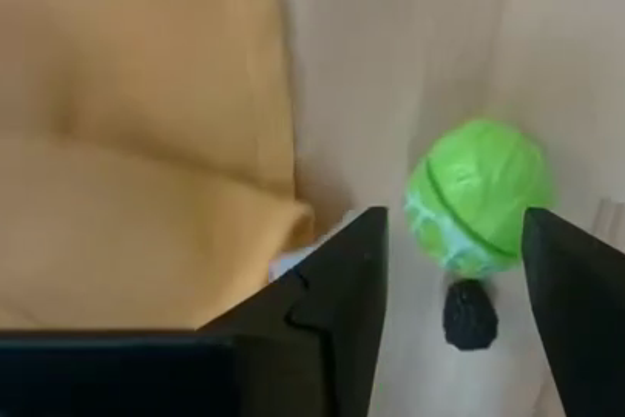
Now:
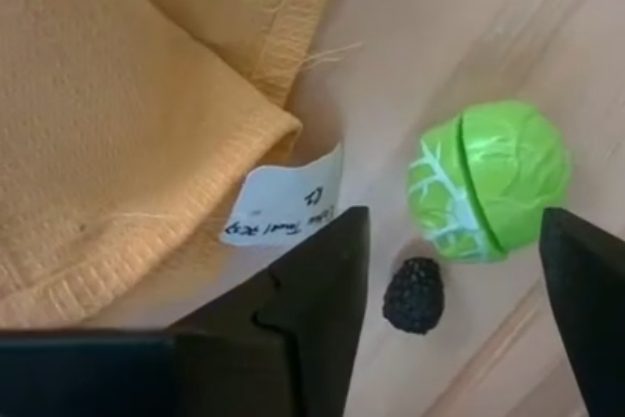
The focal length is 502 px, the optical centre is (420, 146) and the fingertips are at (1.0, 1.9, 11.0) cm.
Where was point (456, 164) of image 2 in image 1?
[434, 199]
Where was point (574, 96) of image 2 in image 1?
[531, 90]
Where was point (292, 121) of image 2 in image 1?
[301, 209]
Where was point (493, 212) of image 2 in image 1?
[480, 226]
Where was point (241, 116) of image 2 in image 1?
[262, 221]
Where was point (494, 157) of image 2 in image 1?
[462, 181]
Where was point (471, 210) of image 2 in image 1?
[461, 233]
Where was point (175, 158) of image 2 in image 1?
[220, 273]
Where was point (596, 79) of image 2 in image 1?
[543, 67]
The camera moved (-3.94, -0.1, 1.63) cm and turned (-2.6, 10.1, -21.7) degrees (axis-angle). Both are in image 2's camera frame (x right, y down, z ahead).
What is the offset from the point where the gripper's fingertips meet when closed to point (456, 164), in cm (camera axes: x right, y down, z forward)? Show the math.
Same point in image 1: (434, 199)
Lens distortion: small
Corrected for the turn = (434, 199) rotated by (2.6, -10.1, 21.7) degrees = (331, 162)
Parallax in x = 331 - 456 = -125 px
Pixels from centre = 331 - 420 = -89 px
Depth = (focal length × move right - pixels from centre × move ahead) / parallax = (502 × (-3.94) - (-89) × 1.63) / (-125) = (-1977.88 - (-145.07)) / (-125) = -1832.81 / (-125) = 14.7 cm
Right of the camera = (x - centre x) × depth / focal length = (456 - 420) × 14.7 / 502 = 1.1 cm
Down from the camera = (y - centre y) × depth / focal length = (164 - 146) × 14.7 / 502 = 0.5 cm
Offset = (right, down, depth) - fingertips = (1.1, 0.5, 14.7) - (1.0, 1.9, 11.0) = (0.1, -1.4, 3.7) cm
Between the fingers? no
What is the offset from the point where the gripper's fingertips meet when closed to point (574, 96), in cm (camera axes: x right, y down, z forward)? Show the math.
Same point in image 1: (531, 90)
Lens distortion: small
Corrected for the turn = (531, 90) rotated by (2.6, -10.1, 21.7) degrees = (460, 97)
Parallax in x = 460 - 574 = -114 px
Pixels from centre = 460 - 420 = 40 px
Depth = (focal length × move right - pixels from centre × move ahead) / parallax = (502 × (-3.94) - 40 × 1.63) / (-114) = (-1977.88 - 65.2) / (-114) = -2043.08 / (-114) = 17.9 cm
Right of the camera = (x - centre x) × depth / focal length = (574 - 420) × 17.9 / 502 = 5.5 cm
Down from the camera = (y - centre y) × depth / focal length = (96 - 146) × 17.9 / 502 = -1.8 cm
Offset = (right, down, depth) - fingertips = (5.5, -1.8, 17.9) - (1.0, 1.9, 11.0) = (4.5, -3.7, 6.9) cm
Between the fingers? no
